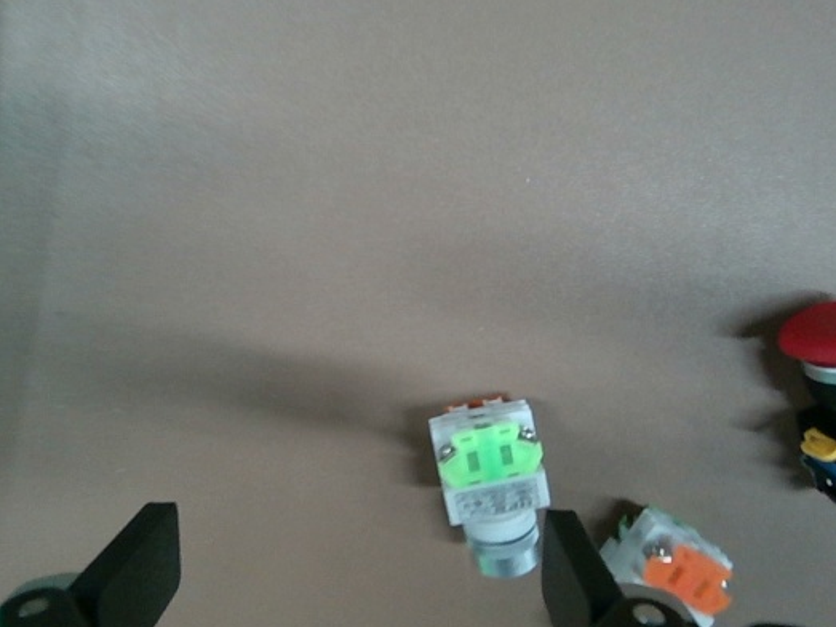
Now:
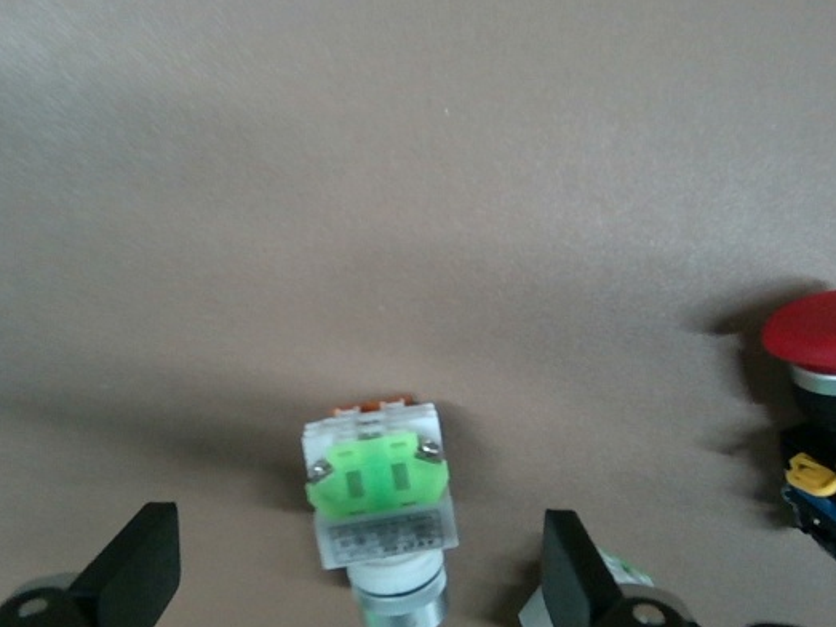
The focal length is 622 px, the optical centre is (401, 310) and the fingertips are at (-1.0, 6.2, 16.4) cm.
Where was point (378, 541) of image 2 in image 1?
[491, 503]
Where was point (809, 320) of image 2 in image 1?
[816, 326]
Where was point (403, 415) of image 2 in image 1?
[503, 409]
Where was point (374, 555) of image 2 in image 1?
[488, 514]
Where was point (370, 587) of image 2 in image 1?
[483, 538]
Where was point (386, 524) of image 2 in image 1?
[497, 490]
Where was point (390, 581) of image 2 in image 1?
[499, 533]
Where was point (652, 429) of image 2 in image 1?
[694, 413]
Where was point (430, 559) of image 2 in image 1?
[528, 515]
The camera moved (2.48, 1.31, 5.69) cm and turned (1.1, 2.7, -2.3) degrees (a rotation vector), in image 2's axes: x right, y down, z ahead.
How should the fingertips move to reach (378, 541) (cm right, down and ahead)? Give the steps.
Same point in image 1: (491, 503)
Lens distortion: small
Without the rotation = (491, 503) rotated by (-1.1, -2.7, 2.3) degrees = (454, 518)
Shift in x = 454 − 378 = 76 px
Pixels from centre = 454 − 401 = 53 px
Depth = (focal length × move right − pixels from centre × move ahead) / shift = (622 × 2.48 − 53 × 5.69) / 76 = (1542.56 − 301.57) / 76 = 1240.99 / 76 = 16.3 cm
Right of the camera = (x − centre x) × depth / focal length = (378 − 401) × 16.3 / 622 = -0.6 cm
Down from the camera = (y − centre y) × depth / focal length = (541 − 310) × 16.3 / 622 = 6.1 cm
Offset = (right, down, depth) − fingertips = (-0.6, 6.1, 16.3) − (-1.0, 6.2, 16.4) = (0.4, -0.1, -0.1) cm
Between the fingers? yes
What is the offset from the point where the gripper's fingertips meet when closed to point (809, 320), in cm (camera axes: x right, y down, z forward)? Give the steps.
Same point in image 1: (816, 326)
Lens distortion: small
Without the rotation = (816, 326) rotated by (-1.1, -2.7, 2.3) degrees = (774, 353)
Shift in x = 774 − 809 = -35 px
Pixels from centre = 774 − 401 = 373 px
Depth = (focal length × move right − pixels from centre × move ahead) / shift = (622 × 2.48 − 373 × 5.69) / (-35) = (1542.56 − 2122.37) / (-35) = -579.81 / (-35) = 16.6 cm
Right of the camera = (x − centre x) × depth / focal length = (809 − 401) × 16.6 / 622 = 10.9 cm
Down from the camera = (y − centre y) × depth / focal length = (320 − 310) × 16.6 / 622 = 0.3 cm
Offset = (right, down, depth) − fingertips = (10.9, 0.3, 16.6) − (-1.0, 6.2, 16.4) = (11.9, -5.9, 0.2) cm
Between the fingers? no
